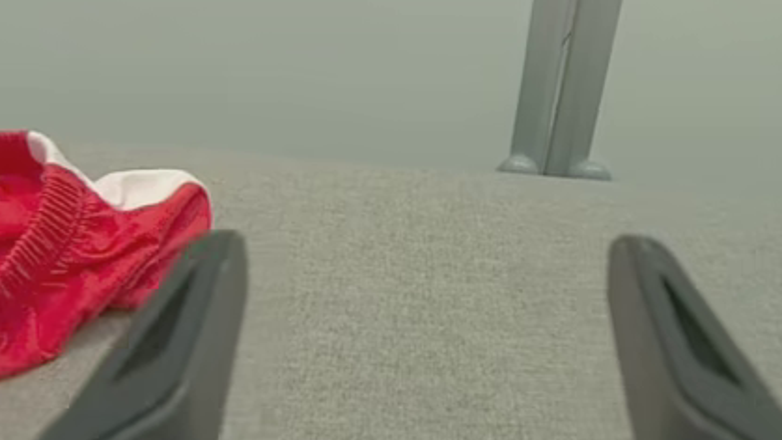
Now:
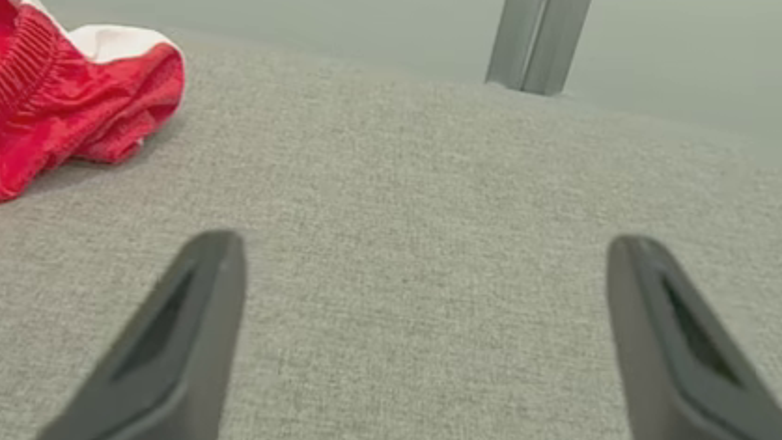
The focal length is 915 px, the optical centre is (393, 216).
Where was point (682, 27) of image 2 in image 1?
[702, 82]
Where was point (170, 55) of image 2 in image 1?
[196, 193]
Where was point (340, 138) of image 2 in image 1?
[370, 255]
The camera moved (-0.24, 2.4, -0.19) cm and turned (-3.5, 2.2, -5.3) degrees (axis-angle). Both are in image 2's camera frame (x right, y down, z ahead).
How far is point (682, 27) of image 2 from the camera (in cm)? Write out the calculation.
Match in image 1: (702, 82)
Lens distortion: small
Corrected for the turn = (702, 82) rotated by (3.5, -2.2, 5.3) degrees = (680, 54)
Parallax in y = 54 - 27 = 27 px
Pixels from centre = 54 - 216 = -162 px
Depth = (focal length * move down - pixels from centre * move ahead) / parallax = (915 * 2.4 - (-162) * (-0.19)) / 27 = (2196 - 30.78) / 27 = 2165.22 / 27 = 80.2 cm
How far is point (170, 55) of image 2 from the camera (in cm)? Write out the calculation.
Match in image 1: (196, 193)
Lens distortion: small
Corrected for the turn = (196, 193) rotated by (3.5, -2.2, 5.3) degrees = (164, 117)
Parallax in y = 117 - 55 = 62 px
Pixels from centre = 117 - 216 = -99 px
Depth = (focal length * move down - pixels from centre * move ahead) / parallax = (915 * 2.4 - (-99) * (-0.19)) / 62 = (2196 - 18.81) / 62 = 2177.19 / 62 = 35.1 cm
